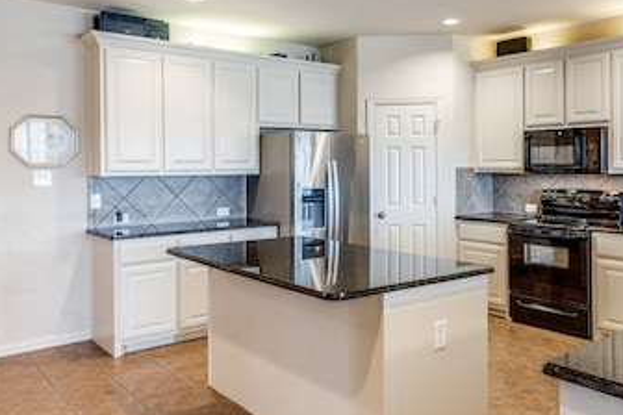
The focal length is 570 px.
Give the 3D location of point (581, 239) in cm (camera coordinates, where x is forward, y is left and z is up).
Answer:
(422, -205, -24)

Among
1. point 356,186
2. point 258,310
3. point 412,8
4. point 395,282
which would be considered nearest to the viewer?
point 395,282

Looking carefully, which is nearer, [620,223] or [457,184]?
[620,223]

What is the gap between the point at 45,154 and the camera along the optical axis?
440 cm

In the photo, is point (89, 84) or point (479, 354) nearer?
point (479, 354)

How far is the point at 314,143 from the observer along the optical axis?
191 inches

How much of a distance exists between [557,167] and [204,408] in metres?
3.34

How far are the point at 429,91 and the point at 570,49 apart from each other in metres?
1.28

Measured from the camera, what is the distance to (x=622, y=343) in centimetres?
148

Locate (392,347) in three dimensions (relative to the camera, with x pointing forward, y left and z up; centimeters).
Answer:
(232, -33, -56)

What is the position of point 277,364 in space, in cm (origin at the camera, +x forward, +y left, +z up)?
(296, 16, -79)

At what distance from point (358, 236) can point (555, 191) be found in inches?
71.1

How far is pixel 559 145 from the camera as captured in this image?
4.68 meters

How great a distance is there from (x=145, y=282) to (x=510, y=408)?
8.71 ft

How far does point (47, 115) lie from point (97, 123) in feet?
1.21

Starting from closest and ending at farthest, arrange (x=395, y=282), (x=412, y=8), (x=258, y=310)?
(x=395, y=282)
(x=258, y=310)
(x=412, y=8)

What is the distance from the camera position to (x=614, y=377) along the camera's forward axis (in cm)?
125

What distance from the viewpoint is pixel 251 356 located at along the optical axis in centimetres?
318

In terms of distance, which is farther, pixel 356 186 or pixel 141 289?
pixel 356 186

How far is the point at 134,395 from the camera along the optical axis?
353 cm

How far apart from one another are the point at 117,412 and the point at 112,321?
1.06m

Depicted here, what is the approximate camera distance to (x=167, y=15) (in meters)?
4.62

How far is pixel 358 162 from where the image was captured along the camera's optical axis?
16.8 feet
